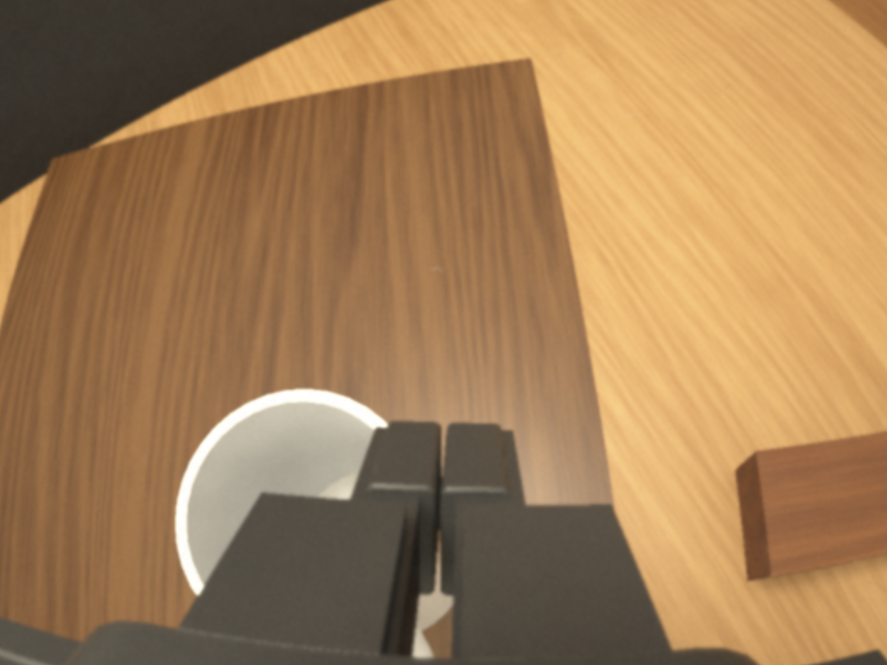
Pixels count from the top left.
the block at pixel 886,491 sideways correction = Right by 14.9 cm.
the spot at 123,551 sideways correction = Left by 14.5 cm.
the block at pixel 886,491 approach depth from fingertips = 4.8 cm.
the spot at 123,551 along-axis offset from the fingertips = 9.4 cm.
